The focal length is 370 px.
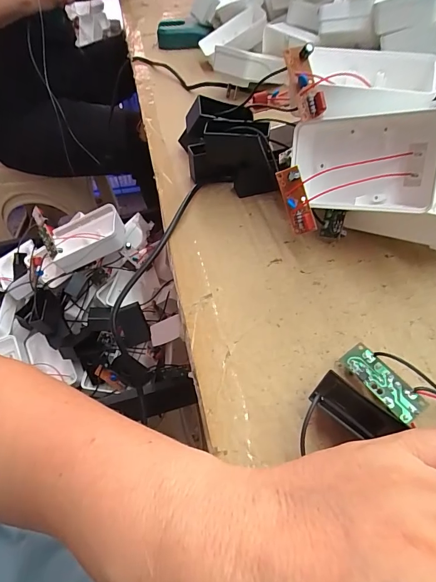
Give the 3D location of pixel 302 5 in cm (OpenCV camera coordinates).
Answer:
(9.9, -33.5, 43.1)

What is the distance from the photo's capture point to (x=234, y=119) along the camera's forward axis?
0.917 ft

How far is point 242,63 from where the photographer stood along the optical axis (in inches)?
15.80

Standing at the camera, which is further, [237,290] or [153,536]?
[237,290]

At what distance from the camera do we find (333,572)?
0.09 m

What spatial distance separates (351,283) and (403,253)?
48 millimetres

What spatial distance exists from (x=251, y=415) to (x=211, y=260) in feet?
0.39

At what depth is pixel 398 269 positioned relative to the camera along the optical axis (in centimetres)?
25.5

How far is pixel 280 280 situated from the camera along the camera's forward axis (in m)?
0.25

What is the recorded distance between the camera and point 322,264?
0.855 feet

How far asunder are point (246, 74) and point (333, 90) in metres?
0.23

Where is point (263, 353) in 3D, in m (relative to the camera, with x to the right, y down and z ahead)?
(0.027, 0.036, 0.216)

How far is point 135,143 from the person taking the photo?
2.461 feet

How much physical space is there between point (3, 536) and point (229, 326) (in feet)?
0.90

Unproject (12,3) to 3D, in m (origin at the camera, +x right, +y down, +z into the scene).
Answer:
(-0.375, -0.526, 0.672)

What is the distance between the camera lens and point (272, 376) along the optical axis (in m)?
0.21

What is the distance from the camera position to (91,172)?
85.6 cm

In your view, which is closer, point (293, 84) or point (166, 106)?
point (293, 84)

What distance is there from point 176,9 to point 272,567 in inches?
35.04

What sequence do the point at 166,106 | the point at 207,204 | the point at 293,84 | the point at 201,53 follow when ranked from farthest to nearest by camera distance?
1. the point at 201,53
2. the point at 166,106
3. the point at 207,204
4. the point at 293,84

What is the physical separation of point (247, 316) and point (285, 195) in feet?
0.29

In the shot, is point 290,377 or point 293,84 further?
point 293,84

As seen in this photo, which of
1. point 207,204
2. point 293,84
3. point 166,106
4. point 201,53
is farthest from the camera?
point 201,53
